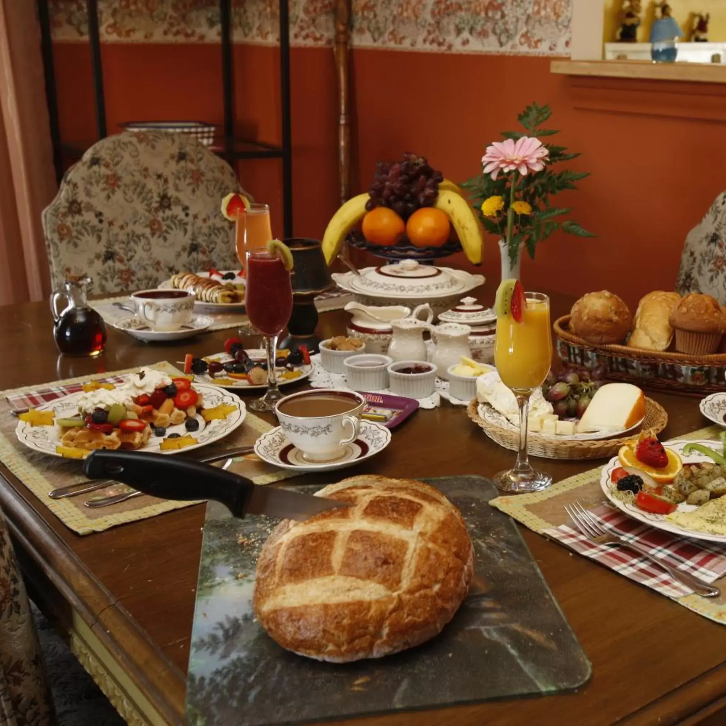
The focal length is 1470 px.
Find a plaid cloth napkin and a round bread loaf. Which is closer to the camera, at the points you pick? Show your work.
Plaid cloth napkin: pixel (650, 537), depth ~ 139.1 cm
Round bread loaf: pixel (366, 571), depth ~ 119.8 cm
Comparison: 119.8 < 139.1
Answer: round bread loaf
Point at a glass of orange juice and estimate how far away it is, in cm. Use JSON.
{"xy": [523, 375], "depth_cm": 150.4}
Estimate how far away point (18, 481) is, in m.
1.479
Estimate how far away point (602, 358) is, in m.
1.805
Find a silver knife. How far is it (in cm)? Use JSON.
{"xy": [202, 485], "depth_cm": 123.6}
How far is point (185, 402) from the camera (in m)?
1.630
